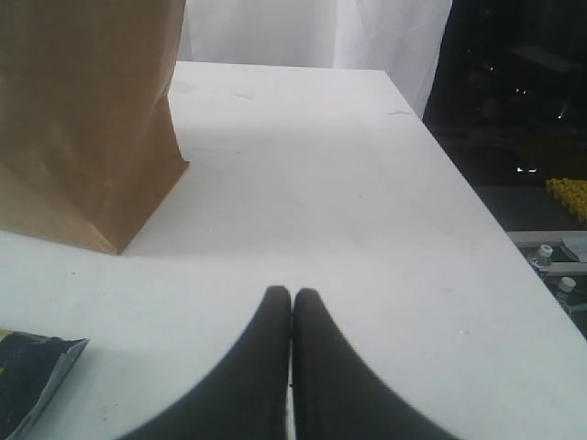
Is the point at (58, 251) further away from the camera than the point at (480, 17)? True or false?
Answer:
False.
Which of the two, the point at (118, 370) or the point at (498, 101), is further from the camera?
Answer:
point at (498, 101)
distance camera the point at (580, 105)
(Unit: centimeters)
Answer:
247.1
